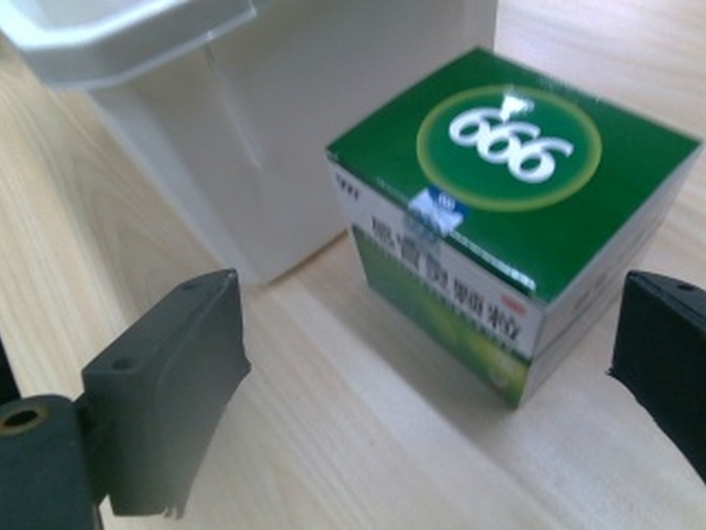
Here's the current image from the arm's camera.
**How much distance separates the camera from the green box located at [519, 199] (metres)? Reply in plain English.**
From where the picture was taken, the green box located at [519, 199] is about 0.129 metres away.

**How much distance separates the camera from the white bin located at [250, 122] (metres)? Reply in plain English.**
From where the picture was taken, the white bin located at [250, 122] is about 0.158 metres away.

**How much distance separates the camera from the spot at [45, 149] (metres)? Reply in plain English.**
From where the picture was taken, the spot at [45, 149] is about 0.330 metres away.

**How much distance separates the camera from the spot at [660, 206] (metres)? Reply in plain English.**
From where the picture was taken, the spot at [660, 206] is about 0.138 metres away.

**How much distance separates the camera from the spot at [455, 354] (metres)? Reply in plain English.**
From where the picture was taken, the spot at [455, 354] is about 0.185 metres away.

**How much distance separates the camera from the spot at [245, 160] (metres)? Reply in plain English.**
From where the picture was taken, the spot at [245, 160] is about 0.166 metres away.

